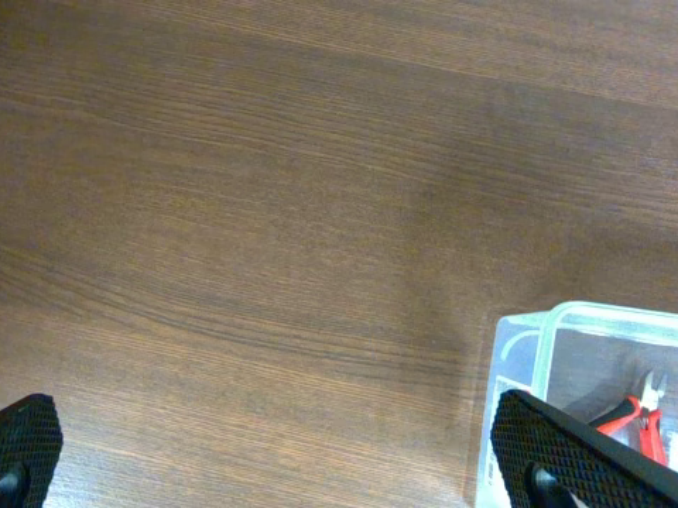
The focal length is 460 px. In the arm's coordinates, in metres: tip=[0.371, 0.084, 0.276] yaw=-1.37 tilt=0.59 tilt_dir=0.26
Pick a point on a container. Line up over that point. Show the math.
Container: pixel (575, 353)
Going straight down, the gripper lands at: (290, 342)
Gap right in the picture: about 0.232 m
Gap up in the picture: about -0.006 m
Picture right, in the arm's axes = (cos(yaw), sin(yaw)) = (cos(-1.37), sin(-1.37)) = (0.199, -0.980)
Picture up, in the arm's axes = (-sin(yaw), cos(yaw)) = (0.980, 0.199)
Move = gap right * picture right + gap up * picture up = 0.232 * (0.199, -0.980) + (-0.006) * (0.980, 0.199) = (0.040, -0.229) m
New position = tip + move = (0.371, 0.084) + (0.040, -0.229) = (0.411, -0.145) m
Distance to move = sqrt(0.040^2 + (-0.229)^2) = 0.232 m
Lined up to begin with (within 0.02 m)? 0.232 >= 0.02, so no
